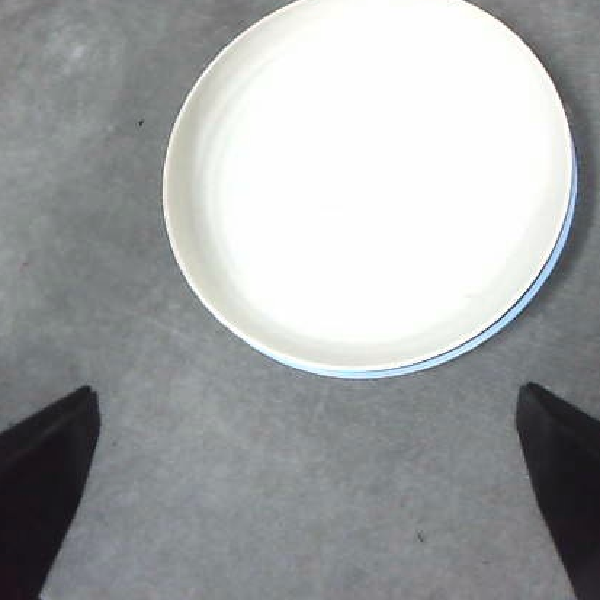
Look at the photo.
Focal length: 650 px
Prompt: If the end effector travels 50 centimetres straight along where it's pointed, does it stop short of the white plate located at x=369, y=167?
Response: Nope

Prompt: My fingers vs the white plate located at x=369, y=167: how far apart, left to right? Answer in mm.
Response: Right: 33 millimetres

